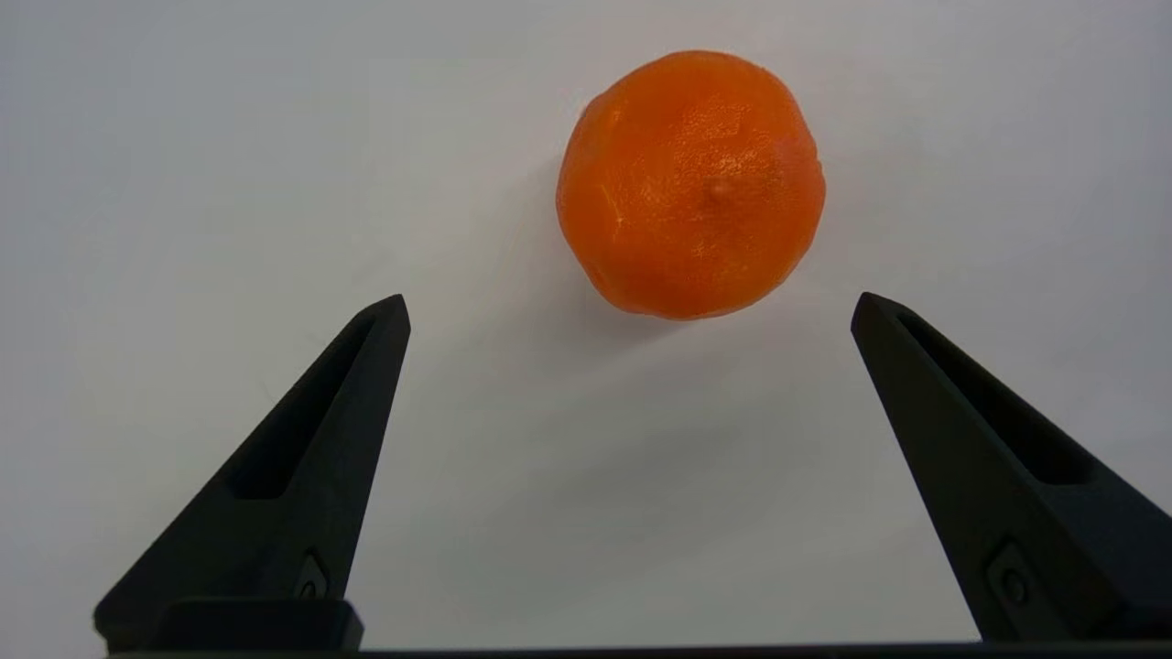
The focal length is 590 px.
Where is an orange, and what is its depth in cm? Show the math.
Location: (689, 181)
Edge pixels: (571, 247), (808, 129)
Size in pixels = sqrt((808 - 571)^2 + (247 - 129)^2) = 265 px
Actual size: about 6.8 cm
Depth = focal length * actual size / size in pixels = 590 * 6.8 / 265 = 15.1 cm
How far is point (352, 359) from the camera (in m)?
0.099
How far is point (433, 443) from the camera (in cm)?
23.7
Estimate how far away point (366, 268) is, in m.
0.225
